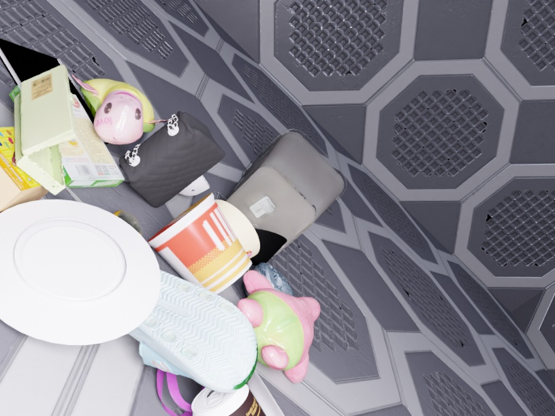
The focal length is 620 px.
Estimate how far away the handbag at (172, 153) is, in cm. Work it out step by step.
Edges: (130, 187), (207, 128)
Actual size ≈ 15.8 cm
Size in pixels = √((207 − 130)² + (187 − 128)²) = 97 px
Depth = focal length × actual size ÷ size in pixels = 620 × 15.8 ÷ 97 = 101.0 cm
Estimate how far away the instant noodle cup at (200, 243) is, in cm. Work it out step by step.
Edges: (178, 216), (230, 286)
Actual size ≈ 13.3 cm
Size in pixels = √((230 − 178)² + (286 − 216)²) = 87 px
Depth = focal length × actual size ÷ size in pixels = 620 × 13.3 ÷ 87 = 94.8 cm
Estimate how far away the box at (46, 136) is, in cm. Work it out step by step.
Edges: (45, 71), (53, 193)
Actual size ≈ 15.8 cm
Size in pixels = √((53 − 45)² + (193 − 71)²) = 122 px
Depth = focal length × actual size ÷ size in pixels = 620 × 15.8 ÷ 122 = 80.3 cm
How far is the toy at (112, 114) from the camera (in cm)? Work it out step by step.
Edges: (72, 74), (124, 145)
Actual size ≈ 14.8 cm
Size in pixels = √((124 − 72)² + (145 − 74)²) = 88 px
Depth = focal length × actual size ÷ size in pixels = 620 × 14.8 ÷ 88 = 104.3 cm
